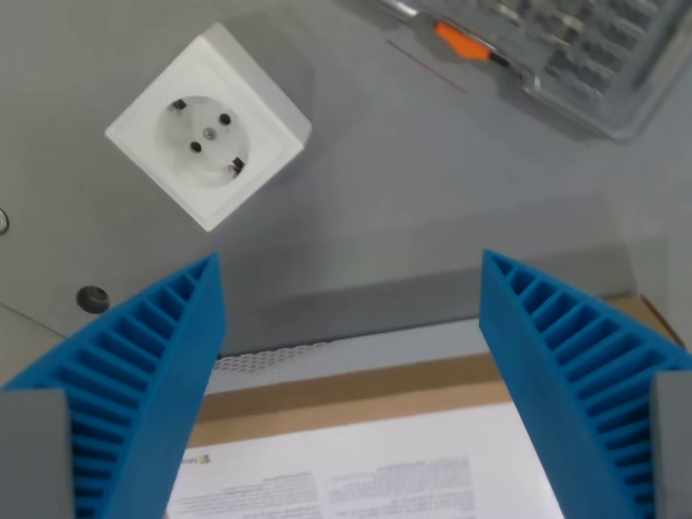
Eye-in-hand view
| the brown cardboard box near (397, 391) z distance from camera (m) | 0.320 |
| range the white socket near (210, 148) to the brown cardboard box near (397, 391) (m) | 0.145 |
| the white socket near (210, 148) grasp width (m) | 0.071 |
